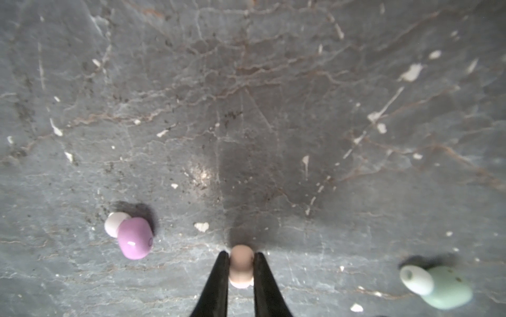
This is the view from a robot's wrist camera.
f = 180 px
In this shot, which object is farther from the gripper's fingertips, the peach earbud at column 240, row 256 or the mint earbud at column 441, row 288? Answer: The mint earbud
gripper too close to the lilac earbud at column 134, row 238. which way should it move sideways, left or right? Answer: Right
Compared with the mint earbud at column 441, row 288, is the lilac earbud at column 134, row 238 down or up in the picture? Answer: Up
